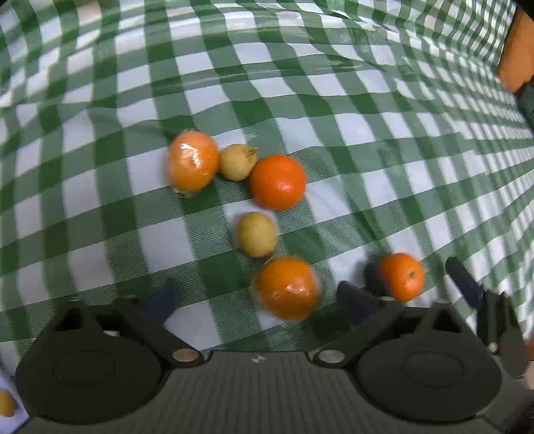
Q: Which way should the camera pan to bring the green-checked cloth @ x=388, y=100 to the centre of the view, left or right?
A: right
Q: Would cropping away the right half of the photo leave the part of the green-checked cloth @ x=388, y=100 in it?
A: no
